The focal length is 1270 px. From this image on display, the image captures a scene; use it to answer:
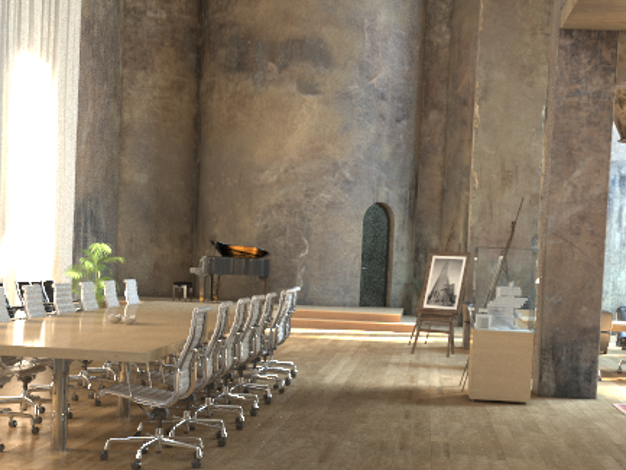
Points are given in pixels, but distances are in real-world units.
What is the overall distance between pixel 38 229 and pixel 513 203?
7919 mm

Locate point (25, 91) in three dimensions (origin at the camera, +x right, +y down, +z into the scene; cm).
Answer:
(-463, -228, 2066)

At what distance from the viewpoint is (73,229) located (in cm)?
2380

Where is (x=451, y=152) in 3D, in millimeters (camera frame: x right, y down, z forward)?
(3076, -1806, 28433)

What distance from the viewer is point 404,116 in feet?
92.3

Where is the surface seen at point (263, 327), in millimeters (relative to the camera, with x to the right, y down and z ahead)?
(-465, 878, 11982)

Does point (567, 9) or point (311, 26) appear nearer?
point (567, 9)

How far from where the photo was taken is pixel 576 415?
11.8m

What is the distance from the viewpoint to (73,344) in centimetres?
783

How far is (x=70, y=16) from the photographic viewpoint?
2295 centimetres

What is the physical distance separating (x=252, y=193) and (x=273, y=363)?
1330 centimetres

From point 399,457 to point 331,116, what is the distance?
18893 millimetres

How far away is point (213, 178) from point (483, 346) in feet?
53.6

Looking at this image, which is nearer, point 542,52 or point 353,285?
point 542,52

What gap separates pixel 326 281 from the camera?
27168mm

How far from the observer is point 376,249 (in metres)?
27.9

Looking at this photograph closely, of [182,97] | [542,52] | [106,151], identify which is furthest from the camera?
[182,97]

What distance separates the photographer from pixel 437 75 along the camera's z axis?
28.9m

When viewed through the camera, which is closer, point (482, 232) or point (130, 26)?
point (482, 232)

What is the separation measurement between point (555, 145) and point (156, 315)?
465 cm

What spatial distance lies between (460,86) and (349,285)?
5064 mm

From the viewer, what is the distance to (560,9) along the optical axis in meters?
13.5

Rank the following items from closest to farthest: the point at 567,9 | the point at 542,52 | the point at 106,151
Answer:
1. the point at 567,9
2. the point at 542,52
3. the point at 106,151
